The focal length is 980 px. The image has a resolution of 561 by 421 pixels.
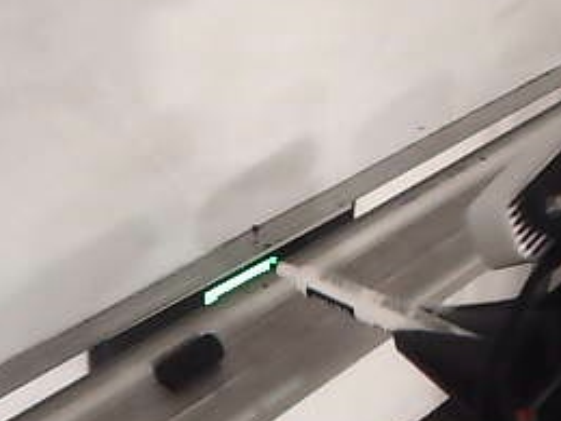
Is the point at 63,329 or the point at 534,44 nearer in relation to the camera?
the point at 63,329

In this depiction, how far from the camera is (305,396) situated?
0.468m

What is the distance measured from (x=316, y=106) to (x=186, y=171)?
3.27 inches

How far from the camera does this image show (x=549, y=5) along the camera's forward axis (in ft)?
1.994

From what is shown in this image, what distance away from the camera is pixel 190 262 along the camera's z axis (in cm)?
47.9

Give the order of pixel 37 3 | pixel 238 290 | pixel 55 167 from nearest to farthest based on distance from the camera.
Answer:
pixel 37 3
pixel 55 167
pixel 238 290

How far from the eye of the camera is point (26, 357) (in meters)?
0.426

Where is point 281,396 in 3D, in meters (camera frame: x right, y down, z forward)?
(0.000, 0.087, 0.467)

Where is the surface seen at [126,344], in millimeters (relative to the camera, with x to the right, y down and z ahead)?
(-74, 64, 468)

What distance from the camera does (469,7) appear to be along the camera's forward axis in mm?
542

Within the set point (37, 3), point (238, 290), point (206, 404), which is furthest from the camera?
point (238, 290)

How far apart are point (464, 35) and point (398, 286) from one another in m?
0.146

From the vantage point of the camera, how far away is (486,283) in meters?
0.579

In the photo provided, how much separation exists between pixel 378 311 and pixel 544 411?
10.0cm

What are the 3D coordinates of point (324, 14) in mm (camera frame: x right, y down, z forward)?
(21, -91, 452)

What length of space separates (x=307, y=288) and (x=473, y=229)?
14.8 cm

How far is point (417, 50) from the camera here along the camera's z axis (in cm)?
52.6

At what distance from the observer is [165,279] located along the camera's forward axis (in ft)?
1.542

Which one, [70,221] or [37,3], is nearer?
[37,3]

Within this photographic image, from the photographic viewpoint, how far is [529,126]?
0.662 meters

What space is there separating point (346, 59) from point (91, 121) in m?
0.153

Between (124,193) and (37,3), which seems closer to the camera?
(37,3)

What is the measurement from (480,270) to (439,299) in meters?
0.035
